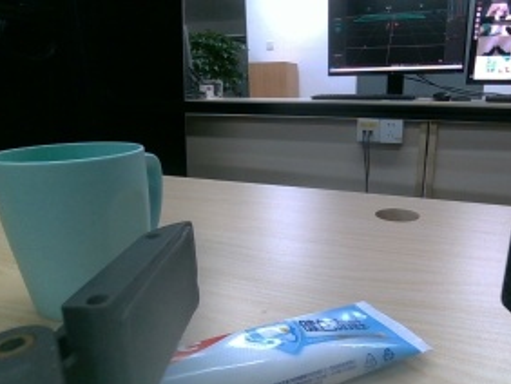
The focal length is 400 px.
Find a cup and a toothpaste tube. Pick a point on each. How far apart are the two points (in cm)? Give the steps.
Cup: at (75, 191), depth ~ 21.5 cm
Toothpaste tube: at (249, 370), depth ~ 16.5 cm
Offset across the image ~ 13.0 cm
Depth offset = 21.5 - 16.5 = 5.0 cm
Distance = sqrt(offset across the image**2 + depth offset**2) = sqrt(13.0**2 + 5.0**2) = 13.9 cm
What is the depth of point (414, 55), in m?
1.665
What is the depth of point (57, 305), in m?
0.237
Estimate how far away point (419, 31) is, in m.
1.630
